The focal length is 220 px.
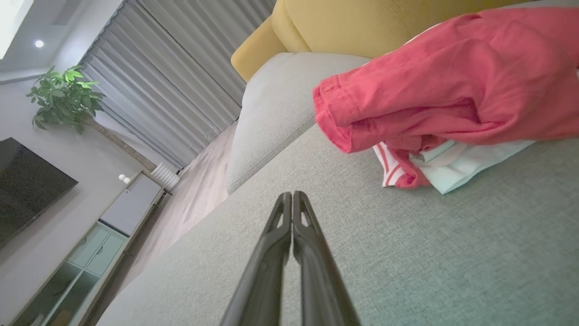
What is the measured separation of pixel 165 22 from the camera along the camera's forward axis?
9.350 ft

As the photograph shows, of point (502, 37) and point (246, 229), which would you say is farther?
point (246, 229)

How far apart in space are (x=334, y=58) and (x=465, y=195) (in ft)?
2.29

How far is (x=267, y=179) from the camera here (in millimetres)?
365

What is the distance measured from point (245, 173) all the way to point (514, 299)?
0.57 metres

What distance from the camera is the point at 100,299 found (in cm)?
177.6

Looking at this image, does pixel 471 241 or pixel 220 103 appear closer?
pixel 471 241

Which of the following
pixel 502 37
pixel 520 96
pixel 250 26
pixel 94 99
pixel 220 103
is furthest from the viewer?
pixel 220 103

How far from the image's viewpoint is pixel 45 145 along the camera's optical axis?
225.6 cm

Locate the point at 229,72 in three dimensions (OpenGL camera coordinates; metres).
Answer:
(-0.886, 1.580, -3.230)

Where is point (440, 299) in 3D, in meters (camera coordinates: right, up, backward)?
(0.086, -0.068, -0.125)

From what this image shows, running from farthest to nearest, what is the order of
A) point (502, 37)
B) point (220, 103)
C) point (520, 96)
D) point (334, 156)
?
point (220, 103) > point (334, 156) > point (502, 37) > point (520, 96)

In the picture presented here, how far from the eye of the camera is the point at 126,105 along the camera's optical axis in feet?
10.75

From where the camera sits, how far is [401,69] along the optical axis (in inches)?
5.62

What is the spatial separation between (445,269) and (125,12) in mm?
4066

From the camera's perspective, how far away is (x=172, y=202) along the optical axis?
8.677 feet

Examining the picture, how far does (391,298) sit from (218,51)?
364.6cm

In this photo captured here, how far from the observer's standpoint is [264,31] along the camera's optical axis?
91.14 inches

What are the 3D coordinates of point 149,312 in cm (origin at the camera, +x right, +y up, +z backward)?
(-21.0, -19.8, -32.7)

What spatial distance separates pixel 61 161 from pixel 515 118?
3379mm

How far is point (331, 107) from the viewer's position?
0.15m

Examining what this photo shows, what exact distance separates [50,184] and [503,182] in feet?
10.06
